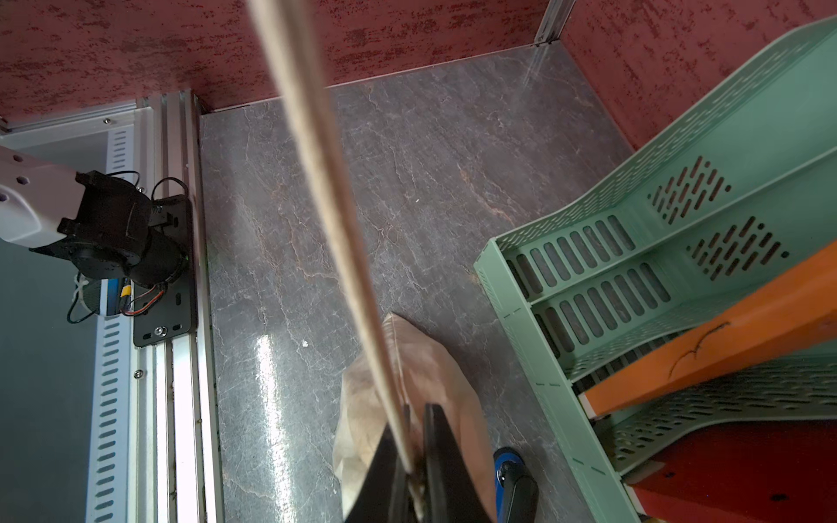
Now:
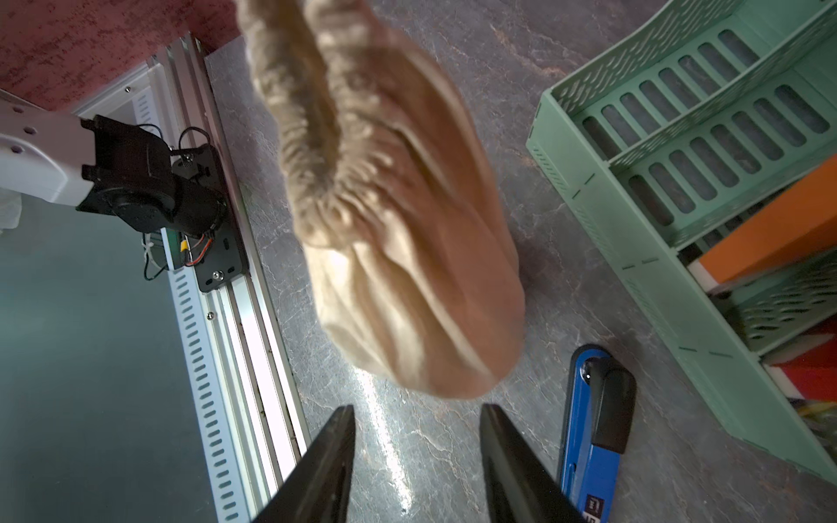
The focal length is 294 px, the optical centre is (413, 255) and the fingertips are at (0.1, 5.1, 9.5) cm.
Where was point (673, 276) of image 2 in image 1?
[568, 401]
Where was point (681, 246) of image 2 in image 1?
[574, 379]
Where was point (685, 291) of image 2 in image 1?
[576, 415]
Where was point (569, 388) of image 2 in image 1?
[488, 486]
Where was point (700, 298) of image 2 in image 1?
[585, 423]
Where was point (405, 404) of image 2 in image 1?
[335, 494]
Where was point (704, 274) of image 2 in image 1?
[588, 405]
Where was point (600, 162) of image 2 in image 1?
[525, 301]
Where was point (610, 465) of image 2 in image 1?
out of view
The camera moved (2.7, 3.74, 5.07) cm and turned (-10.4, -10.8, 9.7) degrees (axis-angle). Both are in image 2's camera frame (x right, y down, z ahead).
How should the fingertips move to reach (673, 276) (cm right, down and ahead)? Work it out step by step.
In image 1: (568, 401)
Lens distortion: small, but non-square pixels can throw off triangulation
Estimated depth ~ 23.0 cm
Right of the camera ~ 20.4 cm
Down from the camera ~ 1.5 cm
From the fingertips = (right, down, depth) - fingertips = (20.4, 1.5, 23.0) - (0.1, 5.1, 9.5) = (20.3, -3.6, 13.5) cm
Between the fingers? no
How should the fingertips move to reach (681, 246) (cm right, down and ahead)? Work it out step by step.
In image 1: (574, 379)
Lens distortion: small, but non-square pixels can throw off triangulation
Estimated depth ~ 22.3 cm
Right of the camera = (x - centre x) * depth / focal length = (681 - 413) * 22.3 / 294 = 20.3 cm
Down from the camera = (y - centre y) * depth / focal length = (246 - 255) * 22.3 / 294 = -0.7 cm
From the fingertips = (right, down, depth) - fingertips = (20.3, -0.7, 22.3) - (0.1, 5.1, 9.5) = (20.2, -5.8, 12.8) cm
Between the fingers? no
